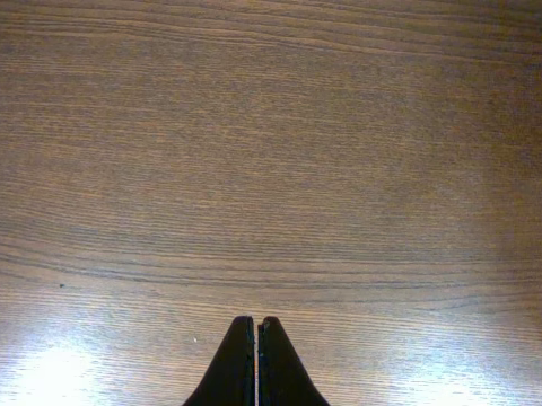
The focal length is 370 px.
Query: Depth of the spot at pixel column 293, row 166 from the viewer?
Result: Maybe 245 millimetres.
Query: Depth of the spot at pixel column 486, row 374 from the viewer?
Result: Maybe 266 millimetres.
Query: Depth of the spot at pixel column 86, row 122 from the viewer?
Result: Maybe 241 millimetres.
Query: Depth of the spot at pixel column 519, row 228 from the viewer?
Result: Maybe 252 millimetres.
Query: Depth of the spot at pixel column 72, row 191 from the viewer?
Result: Maybe 246 millimetres.
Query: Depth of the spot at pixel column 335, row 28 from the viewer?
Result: Maybe 235 millimetres.
